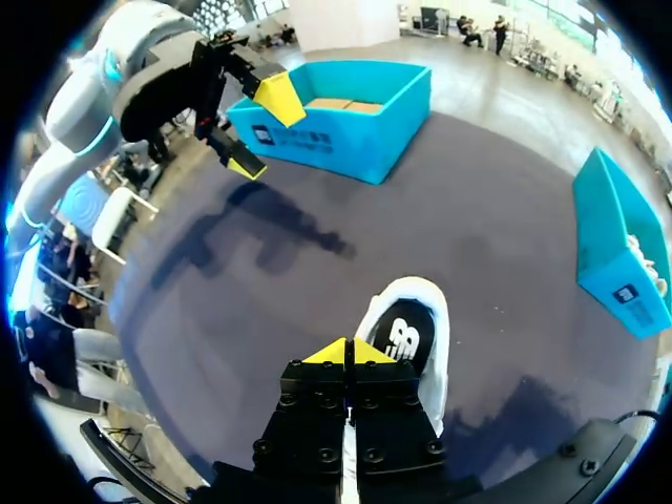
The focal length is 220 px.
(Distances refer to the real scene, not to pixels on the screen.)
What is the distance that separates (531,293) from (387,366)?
1.014 ft

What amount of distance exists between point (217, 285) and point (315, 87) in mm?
603

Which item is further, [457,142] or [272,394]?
[457,142]

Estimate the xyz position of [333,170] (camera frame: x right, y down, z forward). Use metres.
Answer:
(-0.033, -0.163, 0.388)

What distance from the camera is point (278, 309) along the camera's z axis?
0.977ft

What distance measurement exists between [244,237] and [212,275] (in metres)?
0.091

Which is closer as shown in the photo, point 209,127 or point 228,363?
point 209,127

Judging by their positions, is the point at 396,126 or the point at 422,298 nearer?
the point at 422,298

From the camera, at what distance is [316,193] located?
378 mm

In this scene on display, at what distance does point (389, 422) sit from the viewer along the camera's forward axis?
0.175ft

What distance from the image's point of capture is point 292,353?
0.269m

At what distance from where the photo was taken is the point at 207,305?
0.318 metres

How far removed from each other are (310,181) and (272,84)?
0.971 ft

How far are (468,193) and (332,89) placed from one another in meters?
0.487

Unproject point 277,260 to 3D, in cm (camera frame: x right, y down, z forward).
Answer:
(-11.4, 0.4, 33.1)

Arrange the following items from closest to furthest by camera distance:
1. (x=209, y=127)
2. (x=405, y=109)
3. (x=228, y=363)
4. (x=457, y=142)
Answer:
(x=209, y=127) → (x=228, y=363) → (x=405, y=109) → (x=457, y=142)

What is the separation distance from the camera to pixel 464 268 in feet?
0.932

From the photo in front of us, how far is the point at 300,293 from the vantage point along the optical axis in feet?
0.995

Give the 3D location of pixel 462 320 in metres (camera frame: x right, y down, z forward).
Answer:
(0.146, 0.082, 0.255)

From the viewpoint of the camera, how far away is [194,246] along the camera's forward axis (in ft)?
1.243

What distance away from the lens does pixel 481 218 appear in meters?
0.312

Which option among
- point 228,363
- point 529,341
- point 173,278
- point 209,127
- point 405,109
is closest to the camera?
point 209,127

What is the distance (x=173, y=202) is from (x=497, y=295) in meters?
0.778
